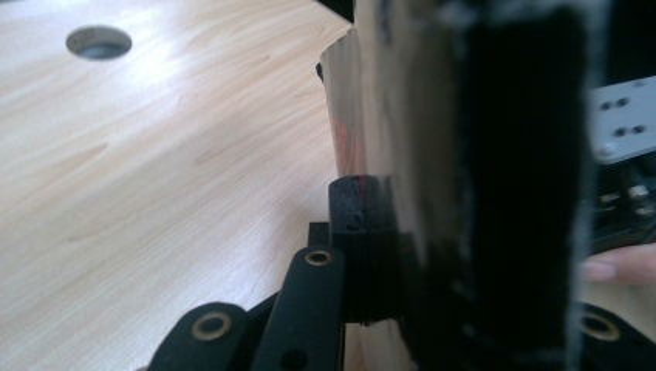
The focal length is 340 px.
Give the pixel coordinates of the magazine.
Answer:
(378,116)

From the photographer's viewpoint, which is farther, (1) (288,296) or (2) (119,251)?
(2) (119,251)

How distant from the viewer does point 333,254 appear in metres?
0.074

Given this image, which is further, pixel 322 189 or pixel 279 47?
pixel 279 47

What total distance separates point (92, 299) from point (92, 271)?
0.017m

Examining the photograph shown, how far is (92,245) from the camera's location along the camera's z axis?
0.201 metres

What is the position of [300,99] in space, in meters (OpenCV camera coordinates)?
(-0.026, -0.082, 0.321)

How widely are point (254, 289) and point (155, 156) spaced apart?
123 millimetres

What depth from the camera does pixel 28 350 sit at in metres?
0.166

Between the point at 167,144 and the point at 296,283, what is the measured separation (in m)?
0.227

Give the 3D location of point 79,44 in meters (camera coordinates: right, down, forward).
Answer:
(-0.217, -0.124, 0.290)

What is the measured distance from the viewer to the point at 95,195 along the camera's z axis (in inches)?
8.58

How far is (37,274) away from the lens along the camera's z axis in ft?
0.607

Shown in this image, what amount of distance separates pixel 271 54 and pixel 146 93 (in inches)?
5.13

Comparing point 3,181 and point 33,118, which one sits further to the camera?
point 33,118

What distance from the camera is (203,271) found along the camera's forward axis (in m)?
0.209

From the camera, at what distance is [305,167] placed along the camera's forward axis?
0.904 feet

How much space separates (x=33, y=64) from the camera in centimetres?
26.5
